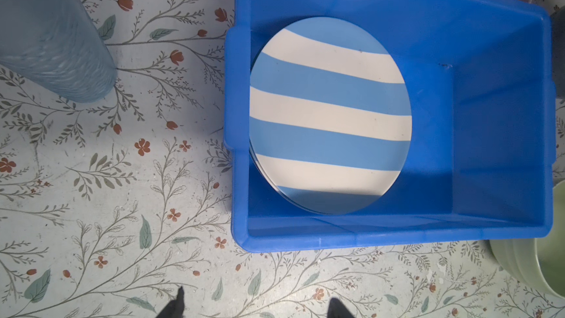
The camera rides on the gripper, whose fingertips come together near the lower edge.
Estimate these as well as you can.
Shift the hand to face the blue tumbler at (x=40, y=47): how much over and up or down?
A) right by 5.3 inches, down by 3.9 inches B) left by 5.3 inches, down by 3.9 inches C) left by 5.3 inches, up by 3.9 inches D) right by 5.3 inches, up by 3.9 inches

C

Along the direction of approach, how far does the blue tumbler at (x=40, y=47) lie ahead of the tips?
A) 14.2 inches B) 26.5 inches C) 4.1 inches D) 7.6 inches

C

